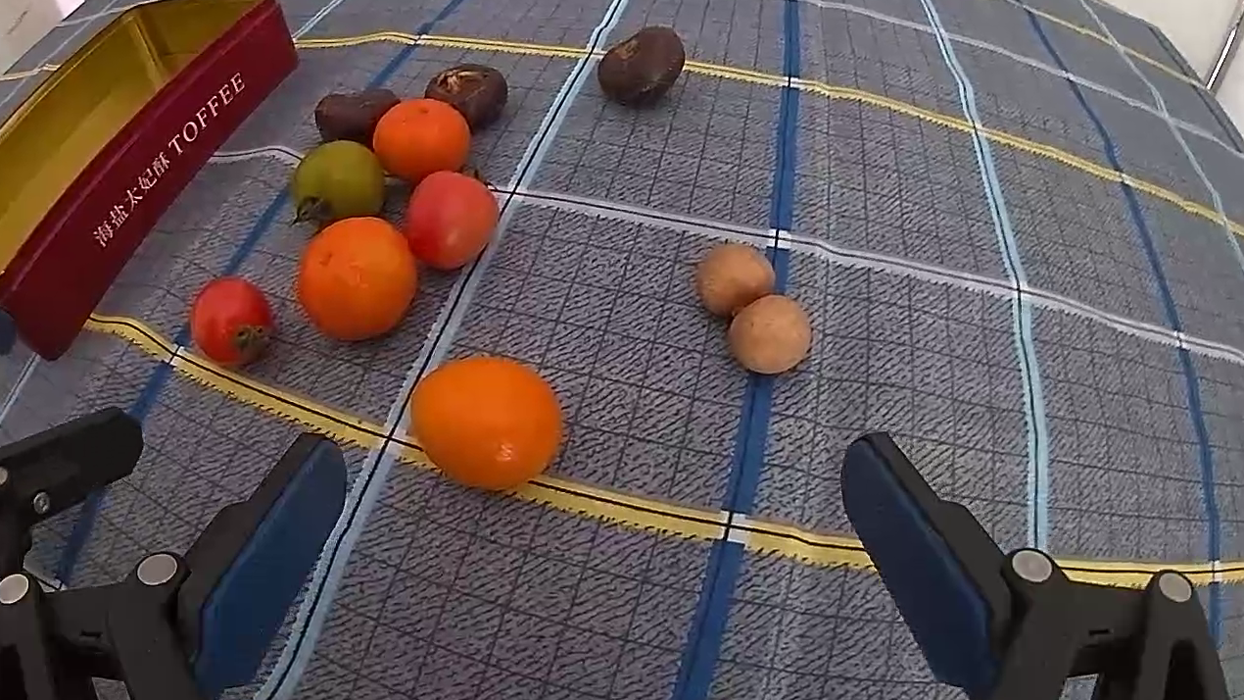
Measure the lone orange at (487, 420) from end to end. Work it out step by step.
Physical size ≈ 3.6 cm
Opposite edges: (487, 356), (487, 491)
Apparent size = 491 − 356 = 135 px
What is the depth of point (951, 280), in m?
0.200
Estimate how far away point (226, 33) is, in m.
0.259
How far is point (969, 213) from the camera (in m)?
0.223
